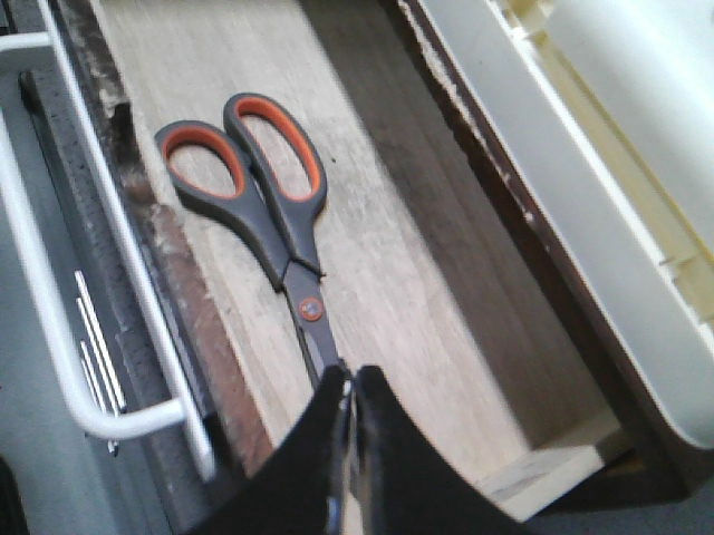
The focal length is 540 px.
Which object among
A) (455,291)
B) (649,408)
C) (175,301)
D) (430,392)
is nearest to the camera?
(175,301)

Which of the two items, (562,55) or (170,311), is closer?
(170,311)

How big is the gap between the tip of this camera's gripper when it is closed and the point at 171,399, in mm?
89

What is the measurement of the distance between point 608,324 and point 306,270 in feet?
0.41

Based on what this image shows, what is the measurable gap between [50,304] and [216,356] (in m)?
0.06

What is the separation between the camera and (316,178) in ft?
0.88

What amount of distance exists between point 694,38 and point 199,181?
7.87 inches

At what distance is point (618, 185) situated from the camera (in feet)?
0.62

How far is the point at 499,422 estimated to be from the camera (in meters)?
0.26

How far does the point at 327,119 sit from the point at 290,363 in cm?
13.8

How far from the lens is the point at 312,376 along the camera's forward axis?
225 mm

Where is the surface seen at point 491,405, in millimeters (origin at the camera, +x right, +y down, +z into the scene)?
(61, 70, 258)

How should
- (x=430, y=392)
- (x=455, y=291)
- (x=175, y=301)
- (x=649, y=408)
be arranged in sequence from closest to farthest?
1. (x=175, y=301)
2. (x=649, y=408)
3. (x=430, y=392)
4. (x=455, y=291)

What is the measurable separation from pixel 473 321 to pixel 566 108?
11.8 centimetres

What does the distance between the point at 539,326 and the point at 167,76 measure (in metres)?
0.23

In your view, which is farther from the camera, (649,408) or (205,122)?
(205,122)

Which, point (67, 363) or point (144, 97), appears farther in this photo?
point (144, 97)

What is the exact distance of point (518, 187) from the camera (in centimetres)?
21.1

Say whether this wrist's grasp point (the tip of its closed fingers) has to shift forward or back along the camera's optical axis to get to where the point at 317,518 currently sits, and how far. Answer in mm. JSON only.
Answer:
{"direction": "back", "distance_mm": 54}

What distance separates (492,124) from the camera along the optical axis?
8.61 inches

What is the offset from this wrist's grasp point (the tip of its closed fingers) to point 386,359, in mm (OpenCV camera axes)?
(11, 15, 130)

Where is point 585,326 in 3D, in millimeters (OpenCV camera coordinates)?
(81, 26, 200)

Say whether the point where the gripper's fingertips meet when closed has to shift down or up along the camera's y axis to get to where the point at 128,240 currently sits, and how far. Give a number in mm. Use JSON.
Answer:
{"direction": "up", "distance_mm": 37}

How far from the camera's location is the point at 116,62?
19.1 centimetres

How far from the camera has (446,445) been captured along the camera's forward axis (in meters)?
0.24

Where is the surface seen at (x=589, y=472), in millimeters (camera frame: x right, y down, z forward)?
(85, 81, 205)

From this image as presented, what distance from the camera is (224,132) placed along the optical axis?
10.63 inches
